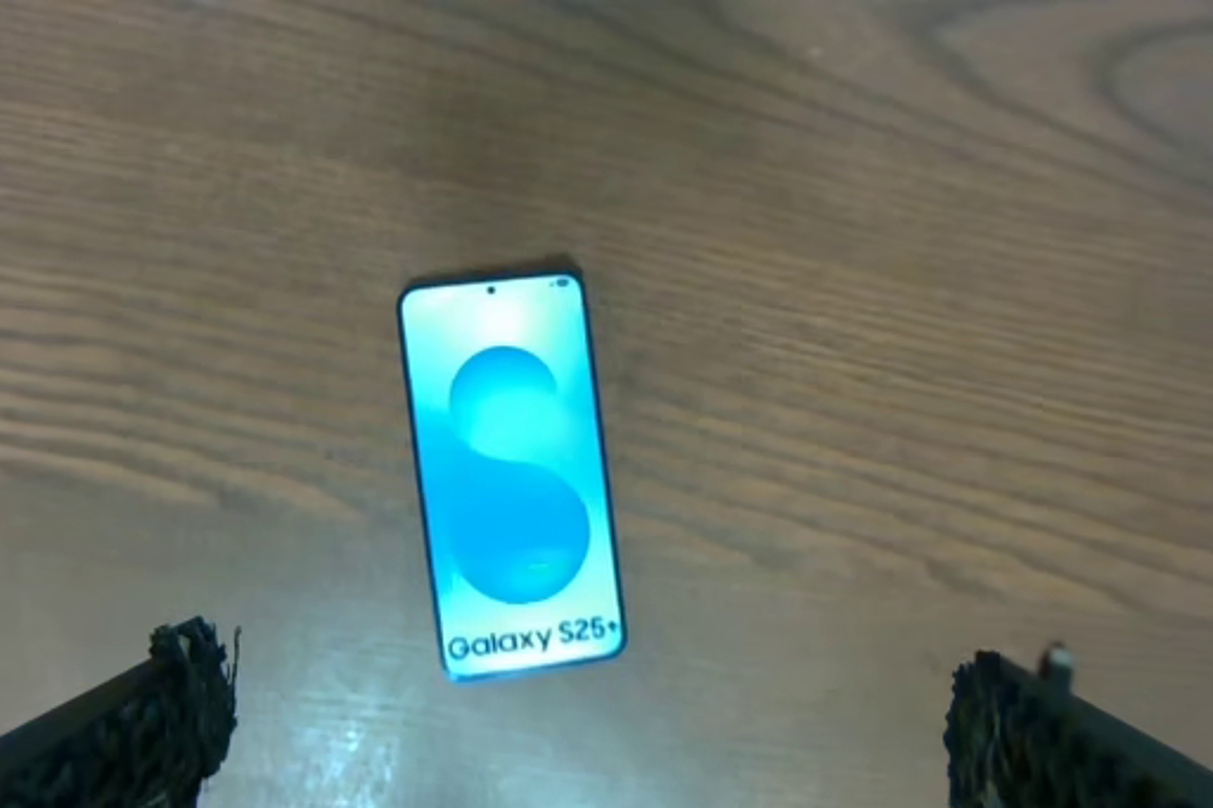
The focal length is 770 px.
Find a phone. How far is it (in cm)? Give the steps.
Location: (505, 425)
Edges: (488, 275), (536, 670)
Span in the image = √((536 − 488)² + (670 − 275)²) = 398 px
Actual span ≈ 15.9 cm
Depth = focal length × actual span / span in the image = 770 × 15.9 / 398 = 30.8 cm
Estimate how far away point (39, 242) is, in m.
0.293
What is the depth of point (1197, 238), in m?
0.360
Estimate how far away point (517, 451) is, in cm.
30.8
